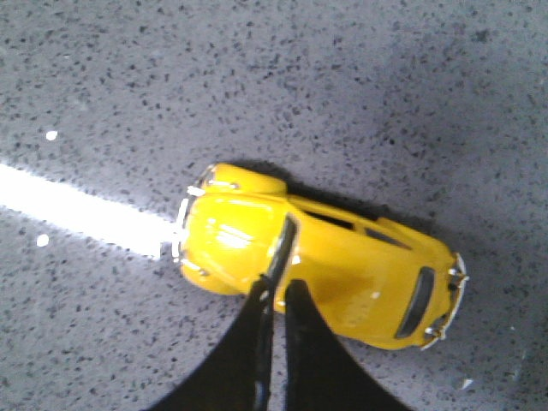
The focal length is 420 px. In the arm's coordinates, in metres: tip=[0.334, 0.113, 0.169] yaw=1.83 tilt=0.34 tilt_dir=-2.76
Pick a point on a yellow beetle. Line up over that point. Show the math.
Yellow beetle: pixel (387, 282)
Going straight down, the gripper lands at: (283, 269)
Offset right in the image ≈ 0.035 m
Offset up in the image ≈ 0.002 m
Image right, in the arm's axes = (cos(yaw), sin(yaw)) = (cos(1.83), sin(1.83)) = (-0.256, 0.967)
Image up, in the arm's axes = (-sin(yaw), cos(yaw)) = (-0.967, -0.256)
Move = offset right × image right + offset up × image up = 0.035 × (-0.256, 0.967) + 0.002 × (-0.967, -0.256) = (-0.011, 0.033) m
New position = tip + move = (0.334, 0.113) + (-0.011, 0.033) = (0.323, 0.146) m
Distance to move = √((-0.011)² + 0.033²) = 0.035 m
Already lined up (within 0.02 m)? 0.035 ≥ 0.02, so no
